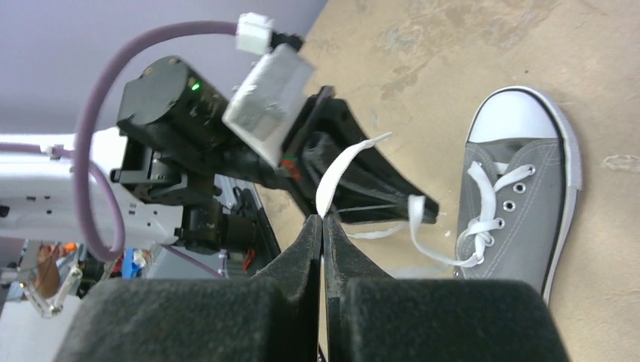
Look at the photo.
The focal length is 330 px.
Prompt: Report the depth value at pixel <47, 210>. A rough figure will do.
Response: 38 cm

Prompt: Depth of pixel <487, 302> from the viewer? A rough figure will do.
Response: 3 cm

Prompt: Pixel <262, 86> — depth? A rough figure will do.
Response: 17 cm

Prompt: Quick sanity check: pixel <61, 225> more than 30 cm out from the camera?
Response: Yes

